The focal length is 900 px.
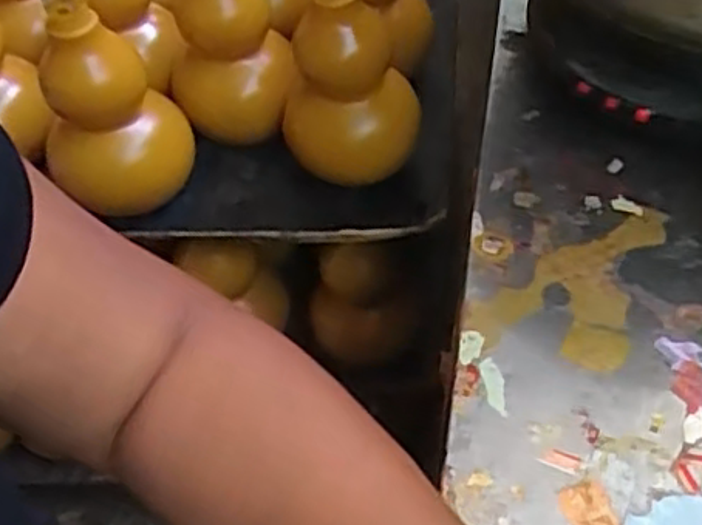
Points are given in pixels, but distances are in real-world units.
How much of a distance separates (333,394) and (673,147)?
28.2cm

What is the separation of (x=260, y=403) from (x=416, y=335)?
0.402m

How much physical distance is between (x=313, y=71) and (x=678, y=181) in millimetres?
257

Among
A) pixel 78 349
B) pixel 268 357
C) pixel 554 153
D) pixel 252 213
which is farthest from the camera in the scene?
pixel 252 213

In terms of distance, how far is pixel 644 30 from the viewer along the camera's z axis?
446 mm

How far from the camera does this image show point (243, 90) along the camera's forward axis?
0.684 metres

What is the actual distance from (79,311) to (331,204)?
0.404 metres

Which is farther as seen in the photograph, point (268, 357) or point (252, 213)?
point (252, 213)

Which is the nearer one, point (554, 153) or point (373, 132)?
point (554, 153)

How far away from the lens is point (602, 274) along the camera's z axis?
459 millimetres

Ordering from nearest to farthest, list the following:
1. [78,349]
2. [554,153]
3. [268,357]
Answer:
[78,349] < [268,357] < [554,153]

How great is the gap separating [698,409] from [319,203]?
36.8 cm

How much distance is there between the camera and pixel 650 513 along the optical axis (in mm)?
374

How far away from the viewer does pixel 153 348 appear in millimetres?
328

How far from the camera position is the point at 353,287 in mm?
720

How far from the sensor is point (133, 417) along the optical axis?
1.074 ft

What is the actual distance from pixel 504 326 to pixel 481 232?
6.4cm

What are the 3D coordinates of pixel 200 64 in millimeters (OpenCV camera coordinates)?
(-114, -151, 700)

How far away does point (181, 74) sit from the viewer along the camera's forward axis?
70.9 cm

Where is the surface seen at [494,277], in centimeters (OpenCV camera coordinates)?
(7.4, 0.8, 46.1)

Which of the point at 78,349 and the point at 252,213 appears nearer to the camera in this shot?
the point at 78,349

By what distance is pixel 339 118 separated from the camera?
63.7 centimetres

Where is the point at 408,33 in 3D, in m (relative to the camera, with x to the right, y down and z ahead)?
(0.048, -0.186, 0.728)
